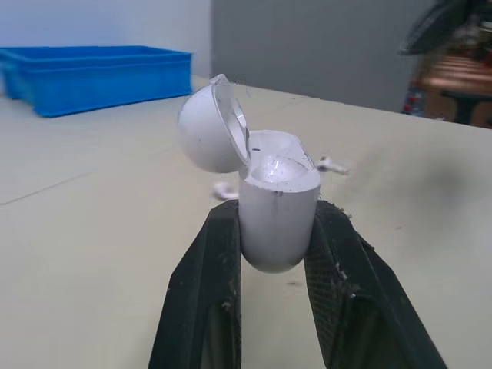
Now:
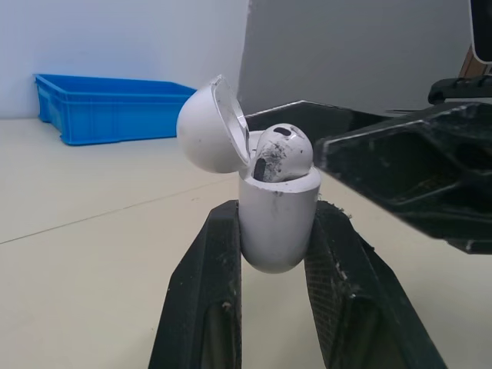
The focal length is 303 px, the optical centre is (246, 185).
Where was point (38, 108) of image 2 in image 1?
[3, 82]
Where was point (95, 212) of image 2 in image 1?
[83, 186]
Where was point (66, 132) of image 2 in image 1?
[39, 104]
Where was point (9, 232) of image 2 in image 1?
out of view
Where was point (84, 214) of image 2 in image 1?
[70, 189]
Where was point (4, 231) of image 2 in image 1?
out of view
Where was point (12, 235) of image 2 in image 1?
out of view
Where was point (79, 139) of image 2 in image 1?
[54, 112]
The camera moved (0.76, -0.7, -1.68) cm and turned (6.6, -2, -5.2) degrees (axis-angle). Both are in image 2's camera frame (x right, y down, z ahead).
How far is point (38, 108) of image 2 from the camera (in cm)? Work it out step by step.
In image 1: (3, 82)
Lens distortion: small
Without the rotation = (3, 82) rotated by (-6.6, 2, 5.2) degrees = (36, 102)
Disparity in y = 102 - 108 = -6 px, too small to triangulate
Depth by eye ≈ 58.0 cm
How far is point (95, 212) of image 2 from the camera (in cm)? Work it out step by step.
In image 1: (83, 186)
Lens distortion: small
Without the rotation = (83, 186) rotated by (-6.6, 2, 5.2) degrees = (95, 207)
Disparity in y = 207 - 212 = -5 px, too small to triangulate
Depth by eye ≈ 30.1 cm
